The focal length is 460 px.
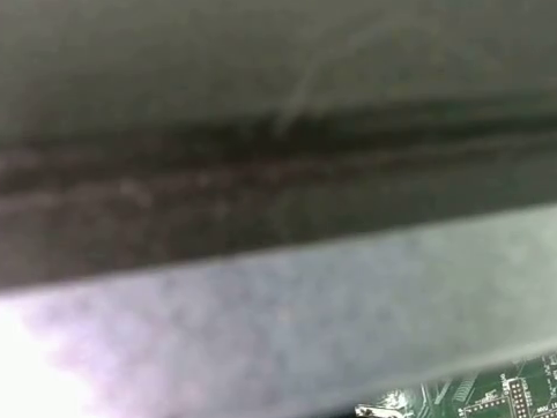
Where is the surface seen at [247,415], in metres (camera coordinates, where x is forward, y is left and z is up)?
(0.109, 0.007, -0.050)

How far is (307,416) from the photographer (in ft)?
0.369

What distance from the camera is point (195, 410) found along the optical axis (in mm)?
107

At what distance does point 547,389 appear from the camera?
180 mm

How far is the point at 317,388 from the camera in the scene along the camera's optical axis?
0.114 m

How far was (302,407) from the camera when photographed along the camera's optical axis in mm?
113

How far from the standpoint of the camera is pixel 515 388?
0.178 metres

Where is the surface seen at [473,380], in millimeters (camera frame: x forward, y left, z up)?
(176, -77, -68)

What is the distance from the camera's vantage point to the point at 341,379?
0.116m

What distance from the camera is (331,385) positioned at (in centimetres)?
11.5

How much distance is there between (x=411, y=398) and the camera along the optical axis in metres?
0.170
